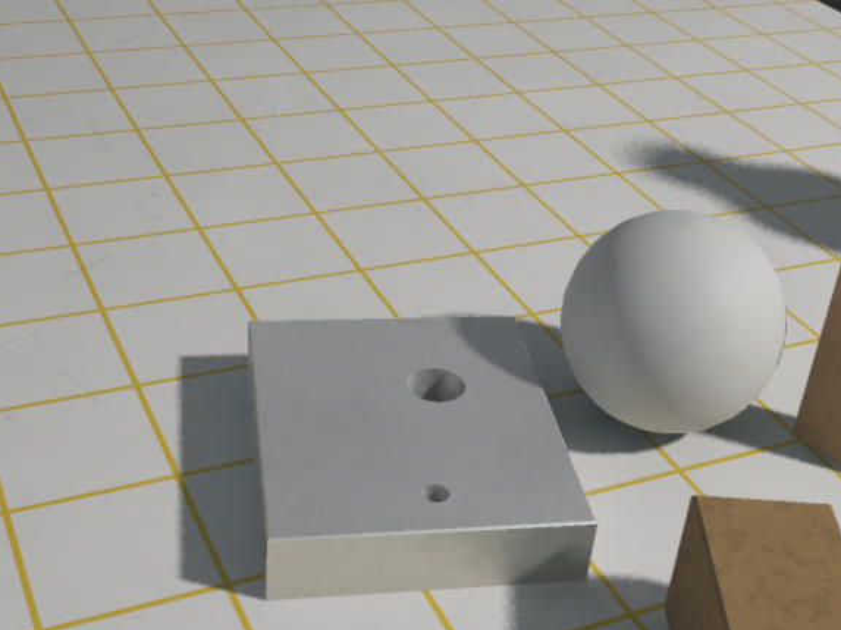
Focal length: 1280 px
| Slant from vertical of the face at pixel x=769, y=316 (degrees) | 27° |
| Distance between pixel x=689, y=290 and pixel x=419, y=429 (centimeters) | 7.1 centimeters |
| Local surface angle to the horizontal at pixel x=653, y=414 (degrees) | 65° |
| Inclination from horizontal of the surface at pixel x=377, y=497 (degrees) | 0° |
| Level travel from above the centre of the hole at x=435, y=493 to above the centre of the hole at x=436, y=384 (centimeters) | 4.1 centimeters |
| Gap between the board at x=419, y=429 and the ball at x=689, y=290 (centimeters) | 0.9 centimeters |
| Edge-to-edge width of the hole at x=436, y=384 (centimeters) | 1.4 centimeters |
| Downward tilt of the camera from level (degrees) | 32° |
